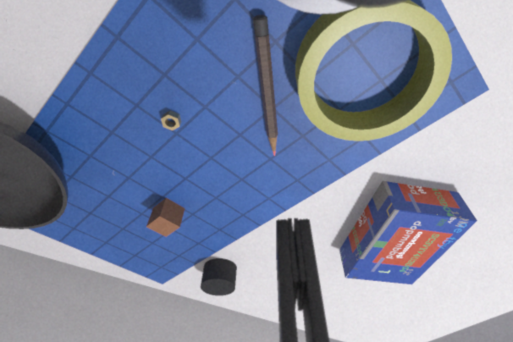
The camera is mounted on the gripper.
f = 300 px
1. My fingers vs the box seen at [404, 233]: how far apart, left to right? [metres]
right by 0.118 metres
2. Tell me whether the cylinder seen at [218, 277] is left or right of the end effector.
left
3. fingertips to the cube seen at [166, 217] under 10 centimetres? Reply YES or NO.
NO
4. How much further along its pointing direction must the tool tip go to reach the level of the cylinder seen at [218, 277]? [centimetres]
11.9 centimetres
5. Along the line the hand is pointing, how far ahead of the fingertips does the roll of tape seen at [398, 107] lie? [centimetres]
11.5 centimetres
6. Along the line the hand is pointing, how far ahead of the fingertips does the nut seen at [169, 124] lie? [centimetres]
12.7 centimetres
